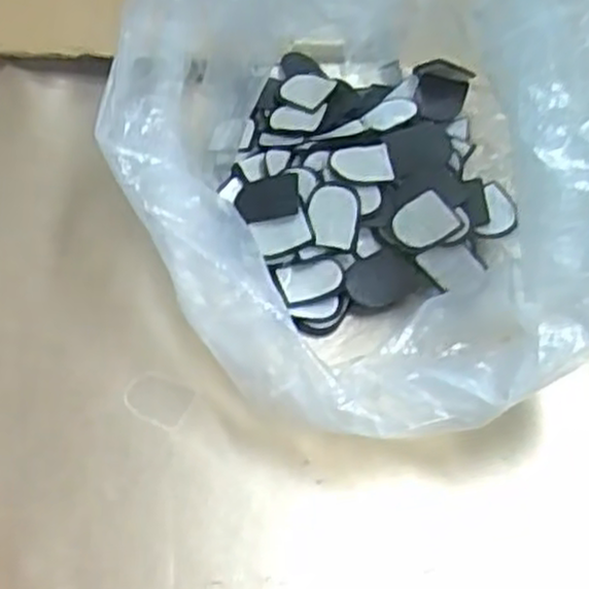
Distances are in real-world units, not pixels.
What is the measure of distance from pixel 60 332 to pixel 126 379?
0.137 feet

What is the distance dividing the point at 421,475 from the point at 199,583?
0.10 meters

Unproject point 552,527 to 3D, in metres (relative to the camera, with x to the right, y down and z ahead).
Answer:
(0.105, 0.095, 0.323)

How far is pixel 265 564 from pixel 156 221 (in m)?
0.15

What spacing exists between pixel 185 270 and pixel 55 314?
0.07m

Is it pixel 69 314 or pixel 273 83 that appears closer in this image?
pixel 69 314

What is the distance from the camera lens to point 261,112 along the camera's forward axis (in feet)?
1.54

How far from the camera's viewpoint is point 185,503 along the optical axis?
12.74 inches

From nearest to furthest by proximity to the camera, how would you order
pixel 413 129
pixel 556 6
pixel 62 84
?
1. pixel 556 6
2. pixel 413 129
3. pixel 62 84

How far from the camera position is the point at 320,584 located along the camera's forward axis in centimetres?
30.5

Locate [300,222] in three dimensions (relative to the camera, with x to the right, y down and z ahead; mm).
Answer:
(3, -34, 399)

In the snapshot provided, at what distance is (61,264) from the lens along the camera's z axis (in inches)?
15.76

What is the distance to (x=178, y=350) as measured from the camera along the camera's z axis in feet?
1.21

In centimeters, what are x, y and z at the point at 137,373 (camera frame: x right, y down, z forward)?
(-7.0, 3.5, 36.0)

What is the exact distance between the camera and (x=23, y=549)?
1.004 feet

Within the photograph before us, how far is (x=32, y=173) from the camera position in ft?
1.46

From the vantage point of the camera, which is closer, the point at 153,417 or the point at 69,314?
the point at 153,417

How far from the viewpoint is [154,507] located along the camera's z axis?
0.32 m

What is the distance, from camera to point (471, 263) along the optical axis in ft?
1.31

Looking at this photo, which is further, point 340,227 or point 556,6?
point 340,227

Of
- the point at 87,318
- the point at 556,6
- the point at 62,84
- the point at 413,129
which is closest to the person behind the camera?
the point at 556,6

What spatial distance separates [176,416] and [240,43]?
197mm

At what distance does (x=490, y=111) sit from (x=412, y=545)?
0.845 feet
